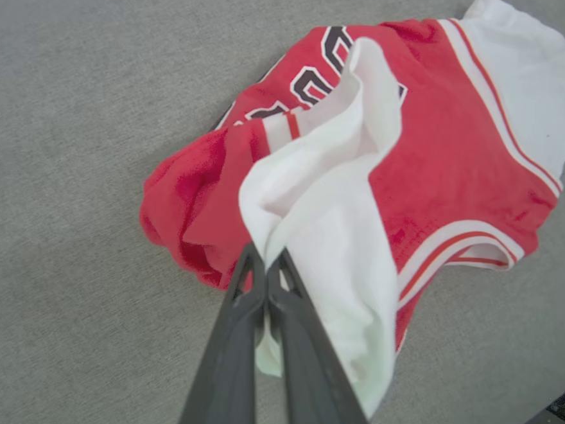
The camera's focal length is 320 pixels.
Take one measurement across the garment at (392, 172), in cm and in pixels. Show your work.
Actual size ≈ 20.7 cm
Edges: (280, 60), (487, 267)
Size in pixels = √((487 − 280)² + (267 − 60)²) = 293 px
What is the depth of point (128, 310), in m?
0.198
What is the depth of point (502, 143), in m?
0.216
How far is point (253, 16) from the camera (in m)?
0.238
